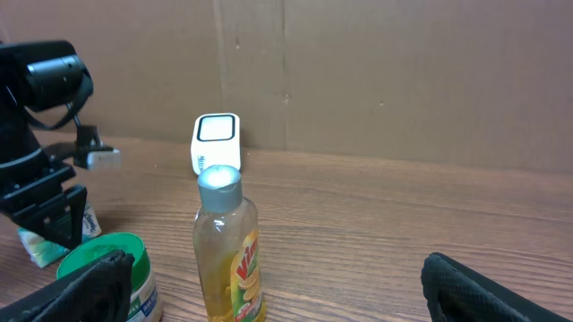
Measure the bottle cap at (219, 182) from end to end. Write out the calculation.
Physical size ≈ 3.4 cm
Edge pixels: (218, 166), (222, 212)
Apparent size = √((222 - 218)² + (212 - 166)²) = 46 px
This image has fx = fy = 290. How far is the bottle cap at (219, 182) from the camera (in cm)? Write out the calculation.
Distance = focal length × physical size / apparent size = 290 × 3.4 / 46 = 21.4 cm
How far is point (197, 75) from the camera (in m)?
0.647
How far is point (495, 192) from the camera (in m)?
0.479
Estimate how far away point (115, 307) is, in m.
0.085
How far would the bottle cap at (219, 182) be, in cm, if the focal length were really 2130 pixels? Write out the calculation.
Distance = focal length × physical size / apparent size = 2130 × 3.4 / 46 = 157.4 cm
